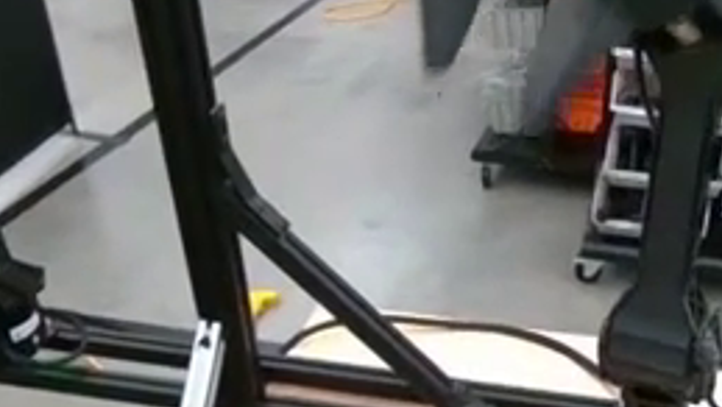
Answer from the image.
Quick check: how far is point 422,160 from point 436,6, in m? 2.93 metres
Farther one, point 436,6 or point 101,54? Point 101,54
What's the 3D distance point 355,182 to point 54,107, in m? 1.19 metres
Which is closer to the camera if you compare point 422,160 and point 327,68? Point 422,160
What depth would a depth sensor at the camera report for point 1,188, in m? 3.25 metres
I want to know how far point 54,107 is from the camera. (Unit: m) 3.55 metres
